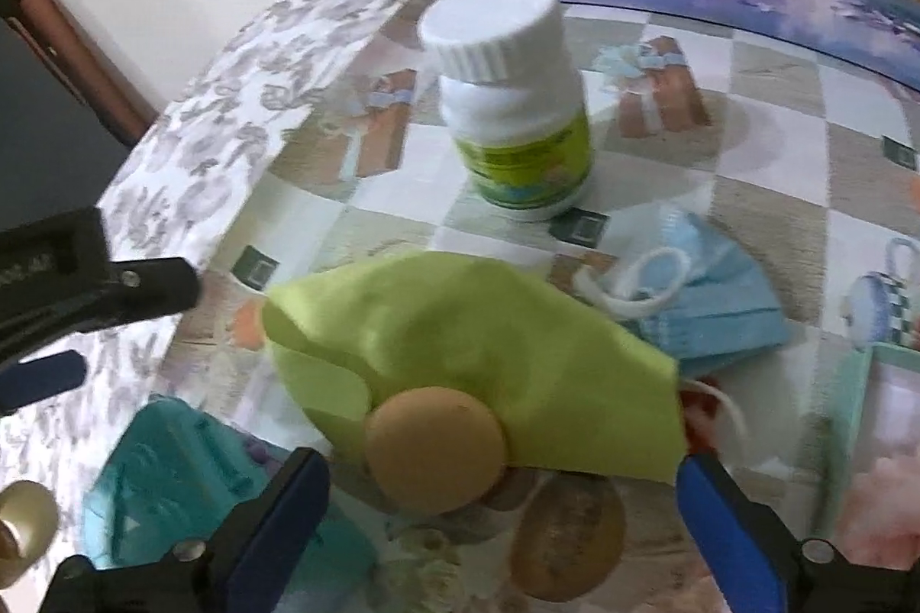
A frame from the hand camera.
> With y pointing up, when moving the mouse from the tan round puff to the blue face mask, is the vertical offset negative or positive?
Positive.
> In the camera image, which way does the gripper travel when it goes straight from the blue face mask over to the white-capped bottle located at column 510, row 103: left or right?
Left.
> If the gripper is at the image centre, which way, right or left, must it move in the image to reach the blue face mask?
Right.
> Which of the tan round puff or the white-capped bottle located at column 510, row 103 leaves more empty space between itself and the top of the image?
The tan round puff.
